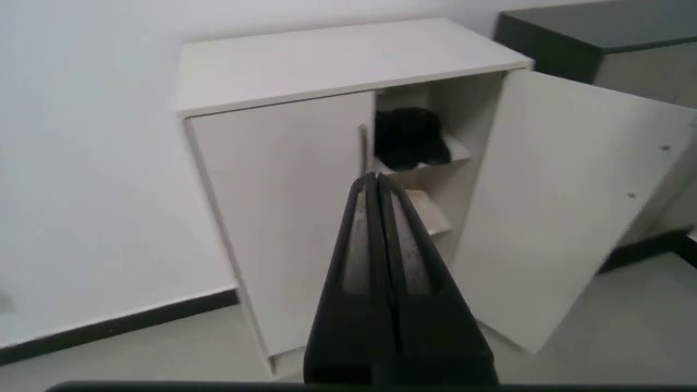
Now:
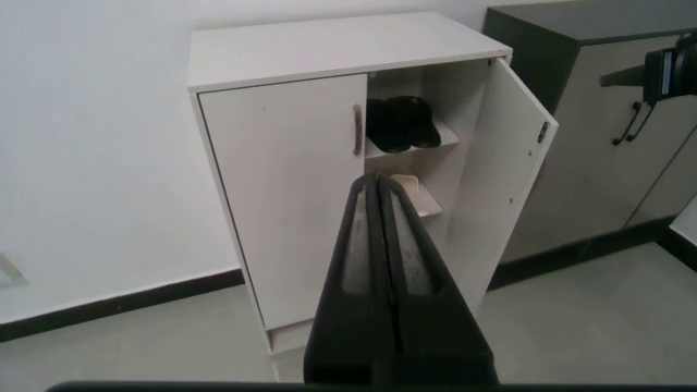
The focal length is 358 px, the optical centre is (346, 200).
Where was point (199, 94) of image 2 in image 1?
[189, 118]
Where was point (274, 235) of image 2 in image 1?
[275, 262]
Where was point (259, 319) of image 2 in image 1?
[257, 342]
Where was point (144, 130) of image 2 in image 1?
[136, 148]
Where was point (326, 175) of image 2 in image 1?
[329, 199]
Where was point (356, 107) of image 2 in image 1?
[362, 126]
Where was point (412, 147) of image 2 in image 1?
[420, 164]
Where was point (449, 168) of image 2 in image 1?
[460, 183]
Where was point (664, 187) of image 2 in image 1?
[686, 197]
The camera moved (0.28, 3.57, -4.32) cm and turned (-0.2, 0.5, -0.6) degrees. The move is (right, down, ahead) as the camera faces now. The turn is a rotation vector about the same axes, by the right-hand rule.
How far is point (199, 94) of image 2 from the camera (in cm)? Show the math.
Same point in image 1: (189, 118)
Lens distortion: small
Without the rotation = (189, 118) rotated by (0.2, -0.5, 0.6) degrees = (186, 115)
Shift in y = 115 − 94 = 21 px
Pixels from centre = 115 − 200 = -85 px
Depth = (focal length × move down − pixels from centre × move ahead) / shift = (358 × 3.57 − (-85) × (-4.32)) / 21 = (1278.06 − 367.2) / 21 = 910.86 / 21 = 43.4 cm
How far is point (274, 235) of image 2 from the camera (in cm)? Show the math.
Same point in image 1: (275, 262)
Lens distortion: small
Without the rotation = (275, 262) rotated by (0.2, -0.5, 0.6) degrees = (271, 260)
Shift in y = 260 − 235 = 25 px
Pixels from centre = 260 − 200 = 60 px
Depth = (focal length × move down − pixels from centre × move ahead) / shift = (358 × 3.57 − 60 × (-4.32)) / 25 = (1278.06 − (-259.2)) / 25 = 1537.26 / 25 = 61.5 cm
